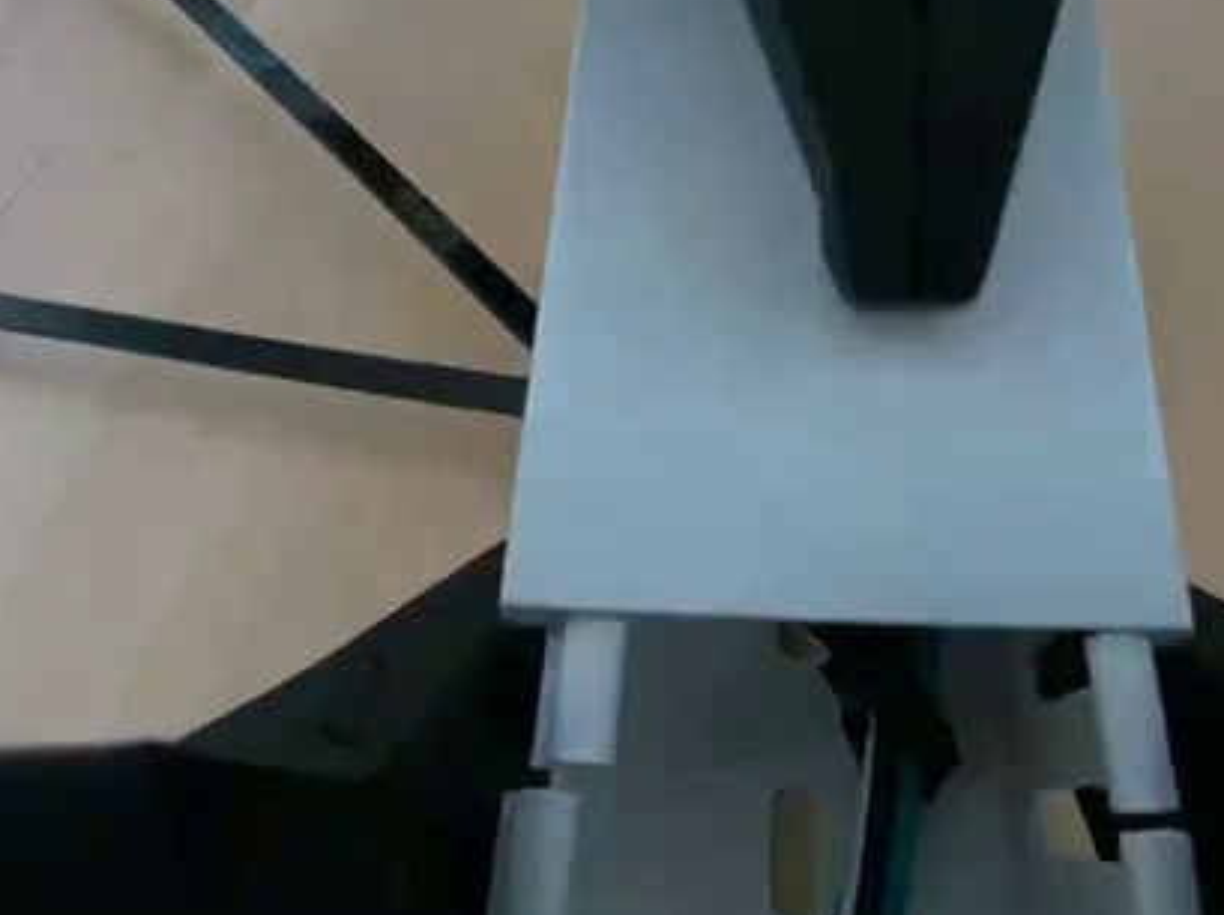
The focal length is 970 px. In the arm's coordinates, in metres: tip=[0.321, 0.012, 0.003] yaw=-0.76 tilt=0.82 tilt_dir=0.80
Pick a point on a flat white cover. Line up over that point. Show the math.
Flat white cover: pixel (836, 426)
Where the gripper would land: (809, 571)
Gap right in the picture ≈ 0.000 m
Gap up in the picture ≈ 0.004 m
Picture right, in the arm's axes = (cos(yaw), sin(yaw)) = (cos(-0.76), sin(-0.76)) = (0.725, -0.689)
Picture up, in the arm's axes = (-sin(yaw), cos(yaw)) = (0.689, 0.725)
Move = gap right · picture right + gap up · picture up = 0.000 · (0.725, -0.689) + 0.004 · (0.689, 0.725) = (0.003, 0.003) m
Target = tip + move = (0.321, 0.012) + (0.003, 0.003) = (0.324, 0.015) m
Length of the move = √(0.003² + 0.003²) = 0.004 m
Already lined up (within 0.02 m)? 0.004 < 0.02, so yes
